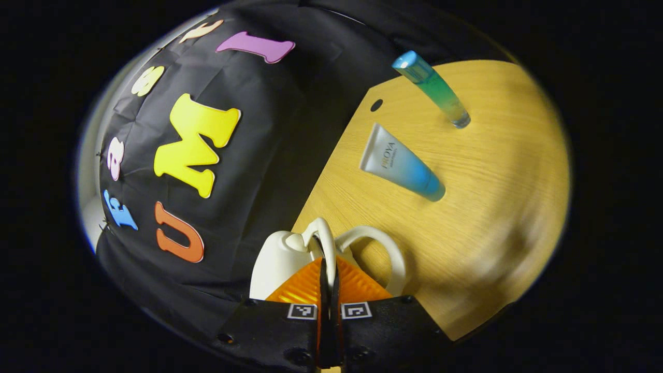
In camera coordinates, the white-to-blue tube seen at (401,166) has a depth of 14 cm.
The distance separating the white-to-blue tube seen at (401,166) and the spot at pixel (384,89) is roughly 47 cm.
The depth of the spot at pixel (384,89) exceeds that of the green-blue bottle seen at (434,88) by 30 cm.
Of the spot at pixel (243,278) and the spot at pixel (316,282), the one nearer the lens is the spot at pixel (316,282).
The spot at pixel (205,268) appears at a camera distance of 52 cm.
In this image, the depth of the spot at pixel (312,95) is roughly 46 cm.
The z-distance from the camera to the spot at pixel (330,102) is 49 cm.
